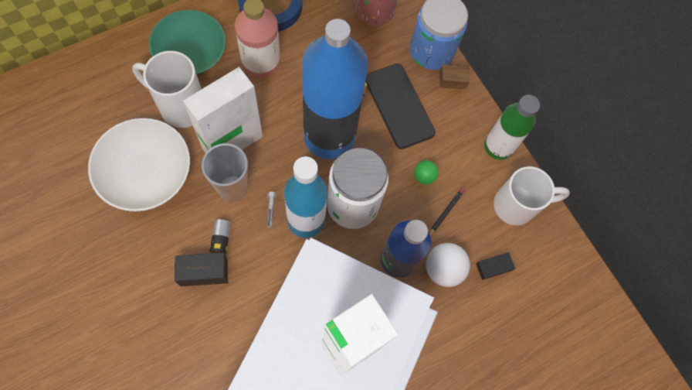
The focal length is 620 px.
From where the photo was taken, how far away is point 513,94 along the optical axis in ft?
5.844

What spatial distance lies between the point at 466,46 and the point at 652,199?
0.672 meters

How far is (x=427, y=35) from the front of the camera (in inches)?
39.72

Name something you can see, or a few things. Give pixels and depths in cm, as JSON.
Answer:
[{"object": "box", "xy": [201, 269], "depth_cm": 91.5}, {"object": "ball", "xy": [448, 265], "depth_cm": 91.9}, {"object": "phone", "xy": [399, 106], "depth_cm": 106.2}, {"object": "bolt", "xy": [270, 207], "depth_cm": 98.9}]

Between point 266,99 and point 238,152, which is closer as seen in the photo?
point 238,152

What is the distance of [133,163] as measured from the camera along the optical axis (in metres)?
1.006

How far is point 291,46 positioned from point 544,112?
944 millimetres

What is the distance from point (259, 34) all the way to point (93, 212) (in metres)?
0.382

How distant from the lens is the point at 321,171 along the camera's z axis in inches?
40.34

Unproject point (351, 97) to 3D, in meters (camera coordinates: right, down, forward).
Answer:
(0.008, -0.131, 0.841)

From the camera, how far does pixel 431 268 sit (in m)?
0.934

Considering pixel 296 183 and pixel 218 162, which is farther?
pixel 218 162

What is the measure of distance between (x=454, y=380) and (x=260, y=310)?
0.310 m

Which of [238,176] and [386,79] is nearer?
[238,176]

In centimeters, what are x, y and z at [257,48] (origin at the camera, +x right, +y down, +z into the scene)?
(-14.1, -23.3, 98.6)

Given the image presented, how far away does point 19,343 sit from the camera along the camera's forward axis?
91.1cm

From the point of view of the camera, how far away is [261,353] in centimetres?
67.6

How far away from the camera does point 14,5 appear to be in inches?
44.39
